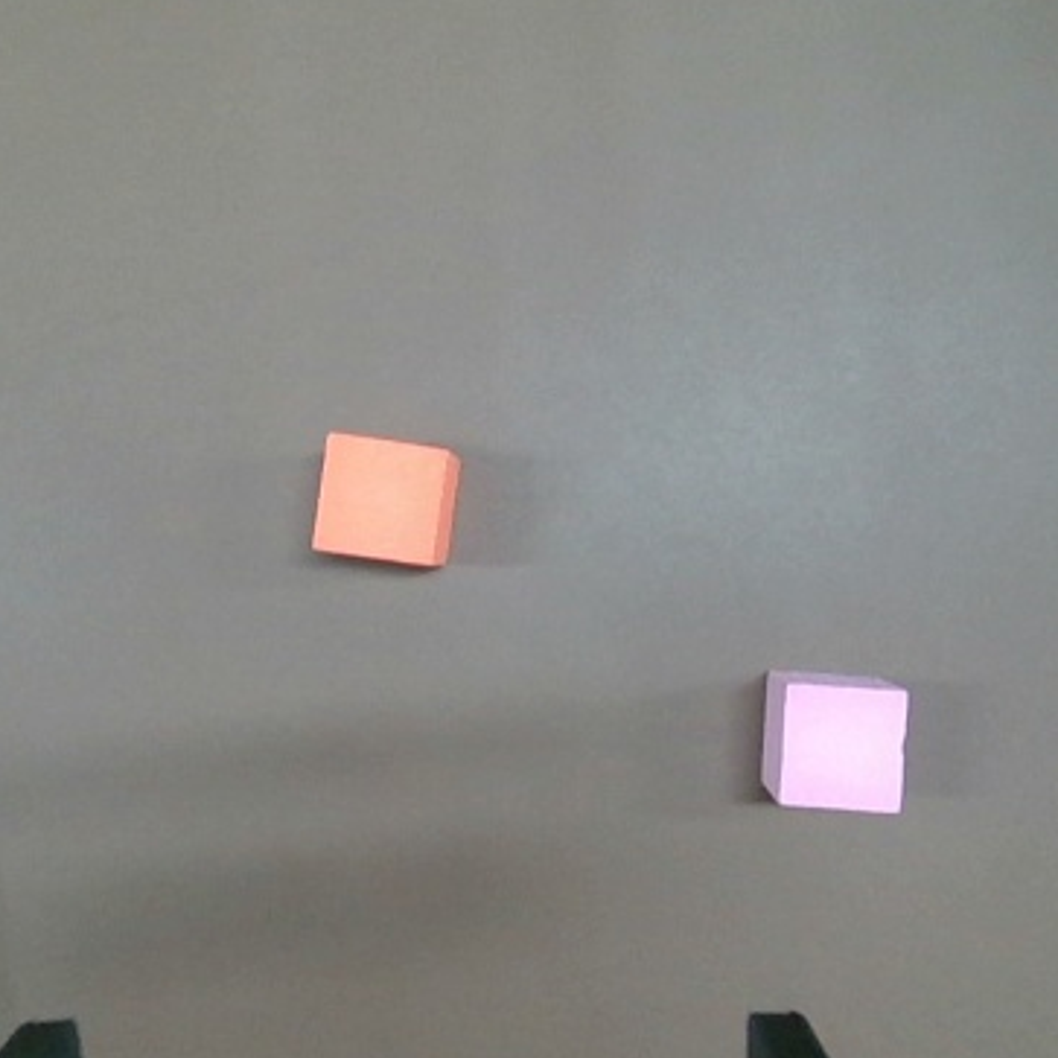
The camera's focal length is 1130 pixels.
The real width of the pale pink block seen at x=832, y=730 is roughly 0.066 m.
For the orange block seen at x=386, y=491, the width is 0.066 m.
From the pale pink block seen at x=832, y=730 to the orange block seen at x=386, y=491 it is 0.251 m.
